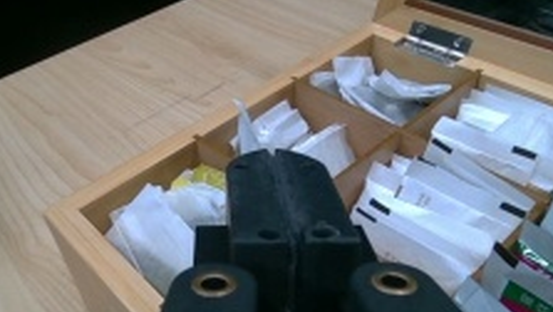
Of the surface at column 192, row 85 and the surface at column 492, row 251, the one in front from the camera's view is the surface at column 492, row 251.
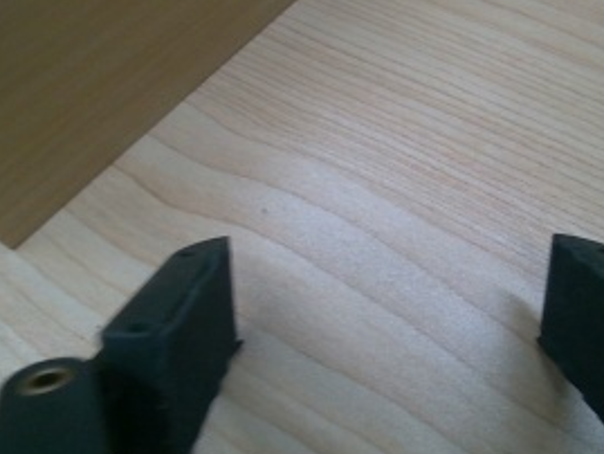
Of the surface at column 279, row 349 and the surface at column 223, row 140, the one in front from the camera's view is the surface at column 279, row 349.
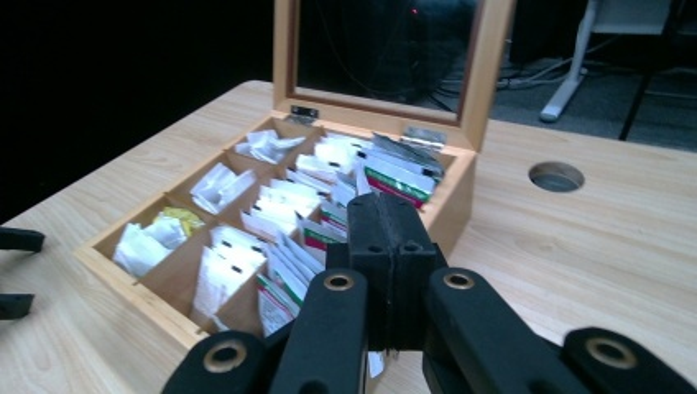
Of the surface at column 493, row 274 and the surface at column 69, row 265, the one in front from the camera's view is the surface at column 493, row 274.
